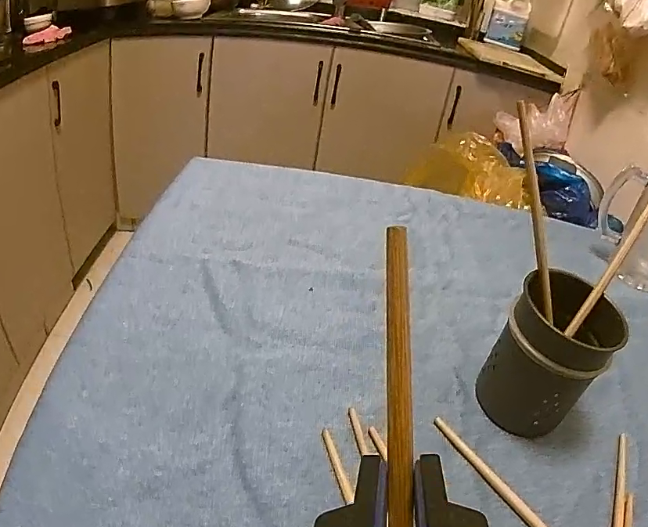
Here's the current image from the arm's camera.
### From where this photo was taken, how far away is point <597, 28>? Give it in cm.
Approx. 100.7 cm.

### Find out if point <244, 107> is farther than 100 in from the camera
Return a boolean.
False

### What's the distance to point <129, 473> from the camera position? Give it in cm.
Approx. 25.8 cm.

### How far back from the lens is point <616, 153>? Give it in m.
Approx. 0.993 m.

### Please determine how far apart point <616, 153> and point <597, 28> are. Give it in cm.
Approx. 35.8 cm.

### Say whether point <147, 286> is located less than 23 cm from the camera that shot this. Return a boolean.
False

